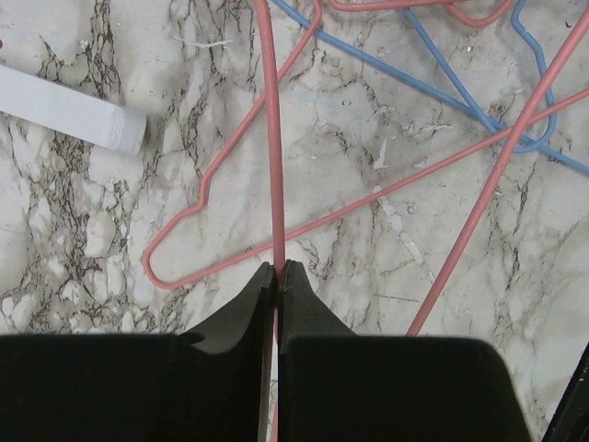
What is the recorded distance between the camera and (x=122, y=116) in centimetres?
22.3

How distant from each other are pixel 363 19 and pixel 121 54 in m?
0.162

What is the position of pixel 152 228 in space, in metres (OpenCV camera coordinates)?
(-0.108, 0.002, 0.267)

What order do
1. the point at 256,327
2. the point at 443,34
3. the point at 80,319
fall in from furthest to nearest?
the point at 80,319 > the point at 443,34 > the point at 256,327

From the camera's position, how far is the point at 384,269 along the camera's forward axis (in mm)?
256

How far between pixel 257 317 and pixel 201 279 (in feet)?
0.636

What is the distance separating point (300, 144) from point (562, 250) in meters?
0.190

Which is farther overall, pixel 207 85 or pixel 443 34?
pixel 207 85

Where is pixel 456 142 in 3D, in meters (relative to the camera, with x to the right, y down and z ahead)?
(0.102, -0.054, 0.232)

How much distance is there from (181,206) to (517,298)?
0.247 m

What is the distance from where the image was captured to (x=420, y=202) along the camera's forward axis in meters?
0.243

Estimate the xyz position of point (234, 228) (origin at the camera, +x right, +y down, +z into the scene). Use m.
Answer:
(-0.046, 0.002, 0.261)

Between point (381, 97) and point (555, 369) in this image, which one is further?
point (555, 369)

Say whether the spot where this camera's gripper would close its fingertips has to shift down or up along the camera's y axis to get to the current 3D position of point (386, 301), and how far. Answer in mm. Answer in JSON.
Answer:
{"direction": "down", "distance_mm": 36}

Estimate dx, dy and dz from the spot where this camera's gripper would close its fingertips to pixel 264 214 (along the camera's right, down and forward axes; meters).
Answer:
(-0.016, -0.027, 0.107)

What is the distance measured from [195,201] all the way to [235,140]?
54mm

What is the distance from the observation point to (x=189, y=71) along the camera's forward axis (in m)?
0.239

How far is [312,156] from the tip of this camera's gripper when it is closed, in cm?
11.6

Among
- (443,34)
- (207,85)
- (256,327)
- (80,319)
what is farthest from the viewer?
(80,319)

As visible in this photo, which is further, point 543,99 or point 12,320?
point 12,320

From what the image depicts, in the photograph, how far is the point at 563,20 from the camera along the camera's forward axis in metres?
0.211

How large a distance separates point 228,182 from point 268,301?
0.165 meters

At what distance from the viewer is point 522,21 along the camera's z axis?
213mm

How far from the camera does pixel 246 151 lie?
247mm

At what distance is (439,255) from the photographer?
0.249 metres

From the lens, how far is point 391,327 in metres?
0.265

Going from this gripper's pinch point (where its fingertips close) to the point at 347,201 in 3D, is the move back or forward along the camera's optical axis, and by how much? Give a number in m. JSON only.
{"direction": "forward", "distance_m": 0.099}
